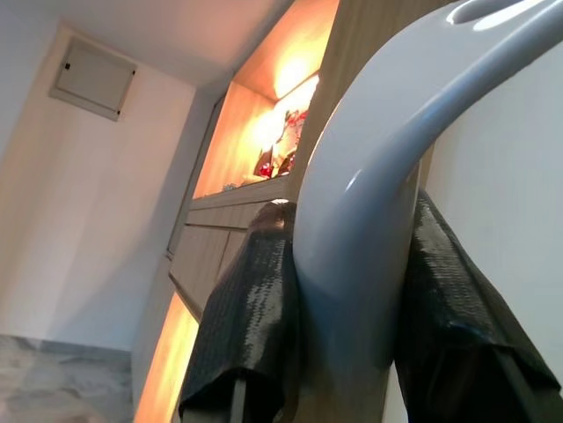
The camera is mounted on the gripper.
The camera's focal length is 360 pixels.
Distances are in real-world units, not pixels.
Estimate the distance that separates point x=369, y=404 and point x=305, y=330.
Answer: 2.3 cm
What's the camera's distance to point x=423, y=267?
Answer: 6.2 cm
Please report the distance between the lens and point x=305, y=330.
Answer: 6.5 cm
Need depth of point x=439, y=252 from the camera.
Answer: 6.3 cm
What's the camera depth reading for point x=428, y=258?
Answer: 6.2 cm
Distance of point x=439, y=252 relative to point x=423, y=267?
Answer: 0.4 cm
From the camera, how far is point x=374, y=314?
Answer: 6.3 cm
